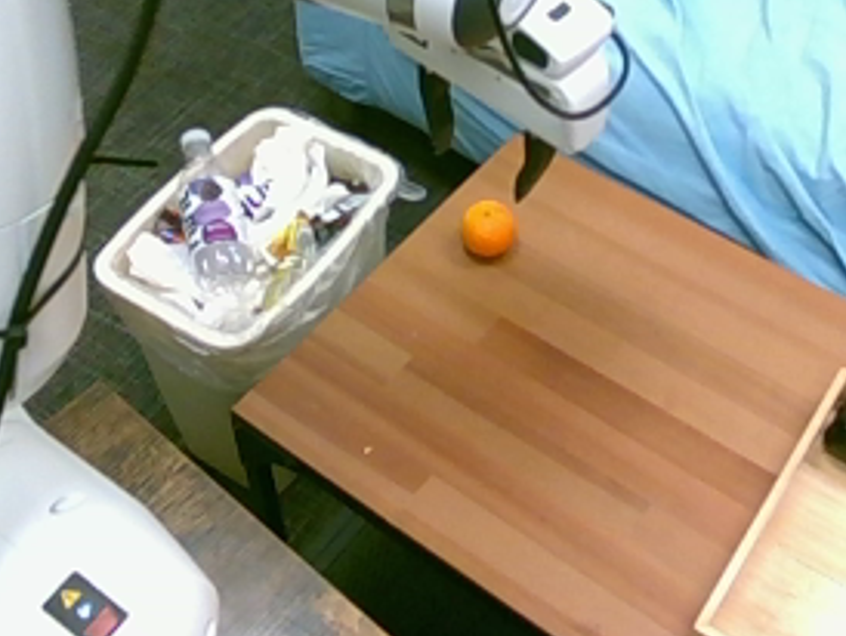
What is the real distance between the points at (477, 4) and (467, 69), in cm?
20.4
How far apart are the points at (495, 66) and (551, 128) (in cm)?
6.5
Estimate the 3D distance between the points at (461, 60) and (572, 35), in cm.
12.0
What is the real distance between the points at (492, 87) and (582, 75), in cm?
9.0
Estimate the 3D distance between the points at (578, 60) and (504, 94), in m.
0.086
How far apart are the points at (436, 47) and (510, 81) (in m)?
0.080
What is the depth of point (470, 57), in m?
0.968
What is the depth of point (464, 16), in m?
0.779
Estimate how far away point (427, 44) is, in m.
1.001
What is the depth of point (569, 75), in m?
0.898
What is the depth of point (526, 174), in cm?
101.1
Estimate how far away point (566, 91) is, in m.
0.896
